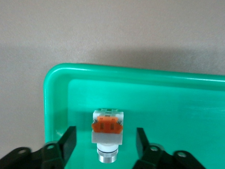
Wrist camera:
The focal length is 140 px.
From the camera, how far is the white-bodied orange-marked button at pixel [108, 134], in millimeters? approx. 163 mm
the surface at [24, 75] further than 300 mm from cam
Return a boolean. false
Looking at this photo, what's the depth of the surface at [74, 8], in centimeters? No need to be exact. approx. 17 cm
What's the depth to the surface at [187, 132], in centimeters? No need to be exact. approx. 19 cm
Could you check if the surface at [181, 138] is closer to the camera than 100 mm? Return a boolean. false
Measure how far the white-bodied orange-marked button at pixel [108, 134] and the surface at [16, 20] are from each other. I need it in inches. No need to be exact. approx. 7 in
